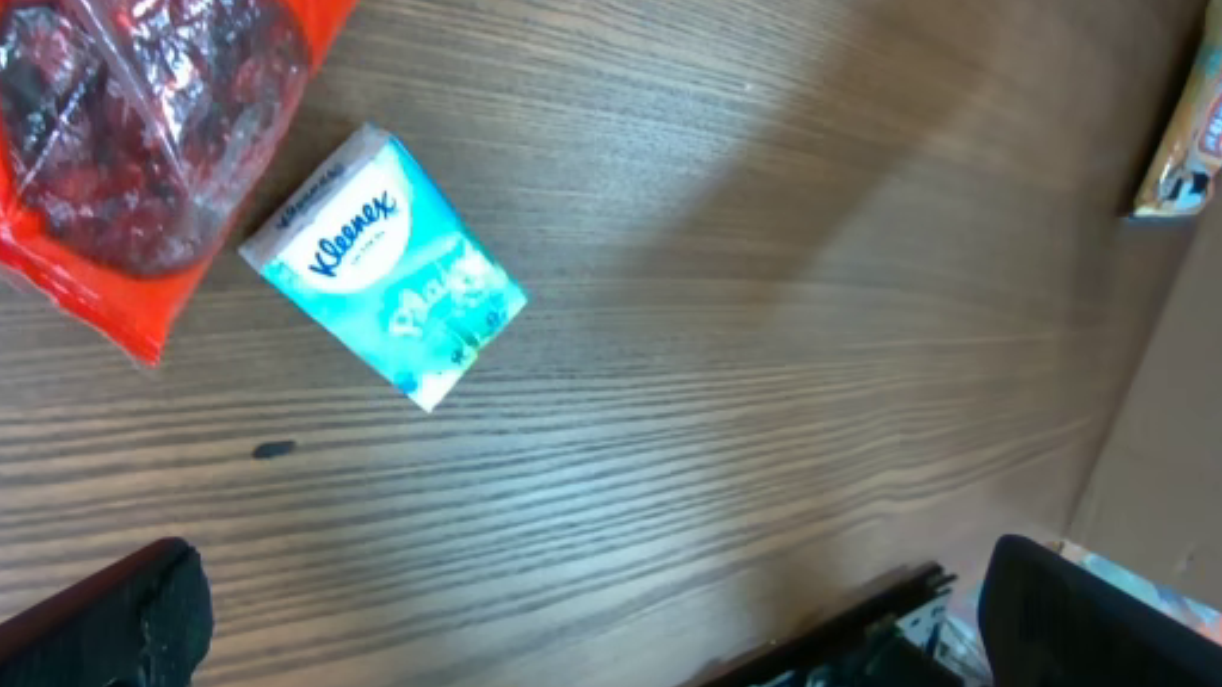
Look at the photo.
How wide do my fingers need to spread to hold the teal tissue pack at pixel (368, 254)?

0.049 m

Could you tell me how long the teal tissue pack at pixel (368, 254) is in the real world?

0.072 m

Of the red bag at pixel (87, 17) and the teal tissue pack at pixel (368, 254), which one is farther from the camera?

the teal tissue pack

